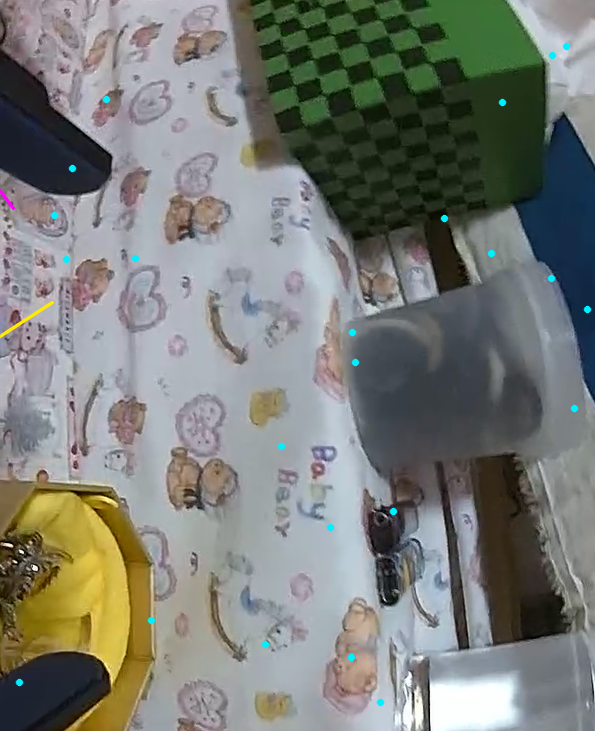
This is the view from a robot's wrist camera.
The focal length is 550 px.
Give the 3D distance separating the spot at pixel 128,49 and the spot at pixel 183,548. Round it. It comes to 32 cm.
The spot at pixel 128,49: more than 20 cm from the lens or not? Yes.
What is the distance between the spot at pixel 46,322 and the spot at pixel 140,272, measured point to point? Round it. The distance is about 6 cm.
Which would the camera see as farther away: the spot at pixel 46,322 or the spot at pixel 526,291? Probably the spot at pixel 46,322.
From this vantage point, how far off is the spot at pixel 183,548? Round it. It's 23 cm away.
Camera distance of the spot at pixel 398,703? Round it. 20 cm or so.
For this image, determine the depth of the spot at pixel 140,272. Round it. Around 27 cm.
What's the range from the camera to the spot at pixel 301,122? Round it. It's about 23 cm away.
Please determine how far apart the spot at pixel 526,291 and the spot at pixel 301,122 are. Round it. They're about 13 cm apart.
